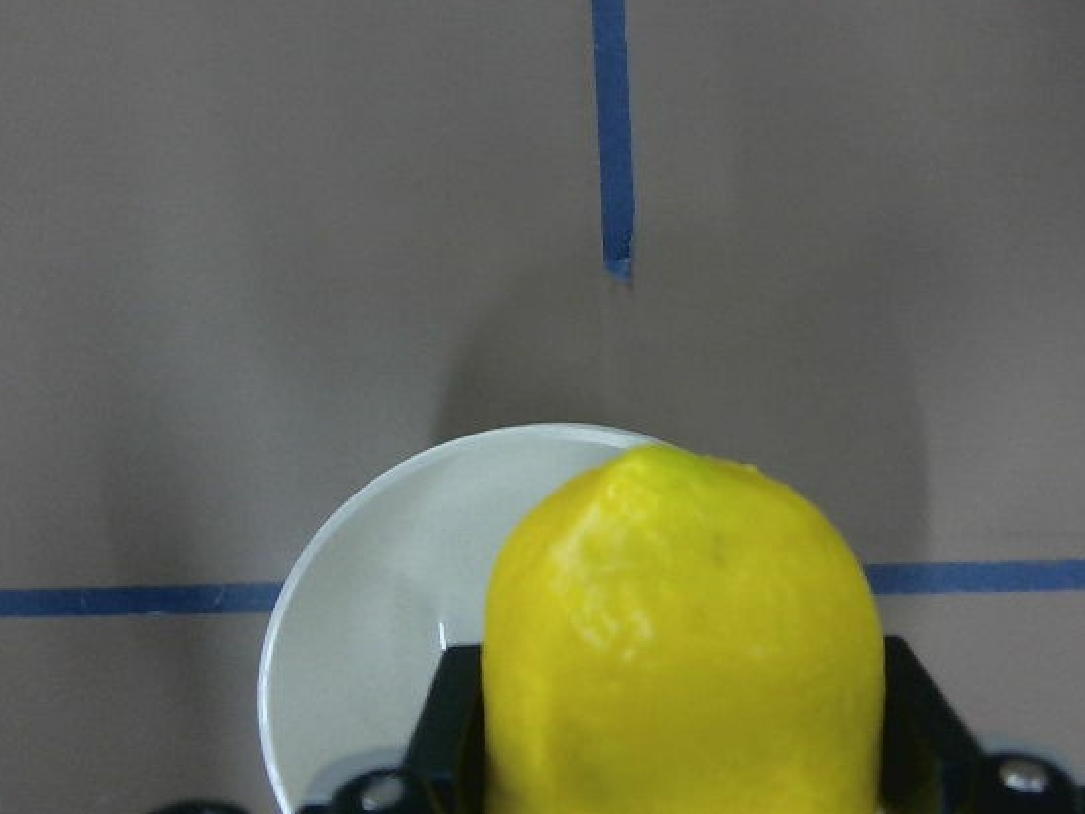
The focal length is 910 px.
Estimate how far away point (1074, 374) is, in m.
0.272
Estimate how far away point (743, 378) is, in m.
0.279
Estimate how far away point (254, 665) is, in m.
0.308
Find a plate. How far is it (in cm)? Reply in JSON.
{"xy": [384, 590], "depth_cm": 27.2}
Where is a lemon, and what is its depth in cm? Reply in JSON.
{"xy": [685, 645], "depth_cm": 11.5}
